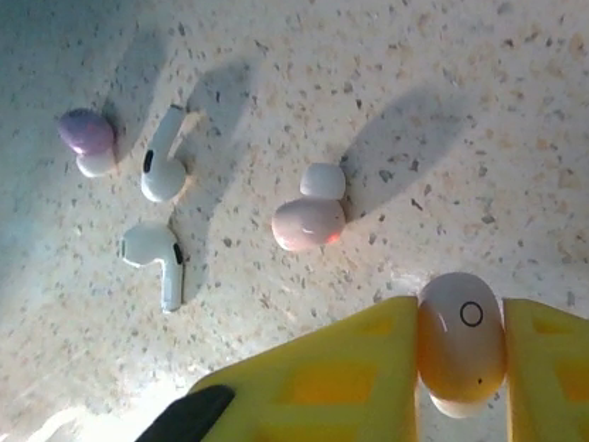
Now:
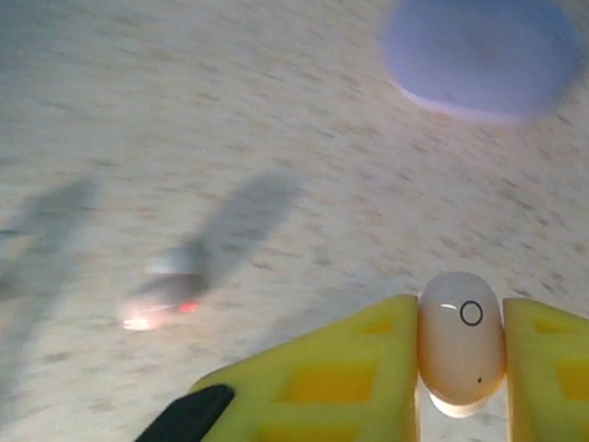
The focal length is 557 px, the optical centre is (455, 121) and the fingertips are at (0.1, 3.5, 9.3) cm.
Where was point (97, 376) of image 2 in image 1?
[263, 273]
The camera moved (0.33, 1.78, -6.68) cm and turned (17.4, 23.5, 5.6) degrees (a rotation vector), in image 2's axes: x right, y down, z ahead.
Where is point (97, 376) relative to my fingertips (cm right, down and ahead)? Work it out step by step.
Same point in image 1: (263, 273)
Lens distortion: small
Corrected for the turn = (263, 273) rotated by (-17.4, -23.5, -5.6) degrees = (-95, 612)
Shift in y = 612 − 376 = 236 px
Pixels from centre = 612 − 121 = 491 px
Depth = (focal length × move down − pixels from centre × move ahead) ÷ shift = (557 × 1.78 − 491 × (-6.68)) ÷ 236 = (991.46 − (-3279.88)) ÷ 236 = 4271.34 ÷ 236 = 18.1 cm
Right of the camera ≈ -11.8 cm
Down from the camera ≈ 8.4 cm
Offset = (right, down, depth) − fingertips = (-11.8, 8.4, 18.1) − (0.1, 3.5, 9.3) = (-11.9, 4.9, 8.8) cm
If I closed now, would that point be between the fingertips? no
